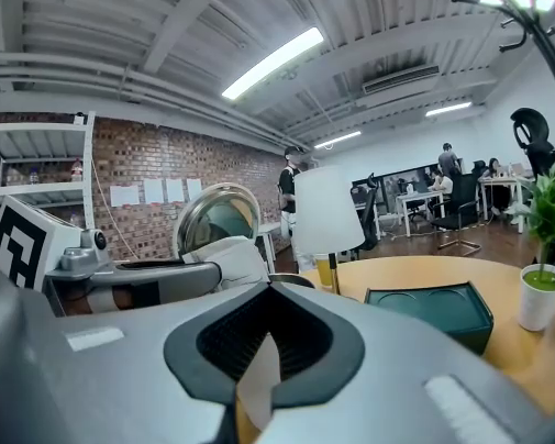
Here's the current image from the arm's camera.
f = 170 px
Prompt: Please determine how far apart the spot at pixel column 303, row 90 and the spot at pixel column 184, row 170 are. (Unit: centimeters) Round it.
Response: The real-world distance between the spot at pixel column 303, row 90 and the spot at pixel column 184, row 170 is approximately 239 centimeters.

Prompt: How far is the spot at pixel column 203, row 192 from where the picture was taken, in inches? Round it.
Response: The estimated depth of the spot at pixel column 203, row 192 from the camera is 7 inches.

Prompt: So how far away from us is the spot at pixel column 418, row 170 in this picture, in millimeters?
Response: The spot at pixel column 418, row 170 lies at roughly 3665 millimeters from the camera.

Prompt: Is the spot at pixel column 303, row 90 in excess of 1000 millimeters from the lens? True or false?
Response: true

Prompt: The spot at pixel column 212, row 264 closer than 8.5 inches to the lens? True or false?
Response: true

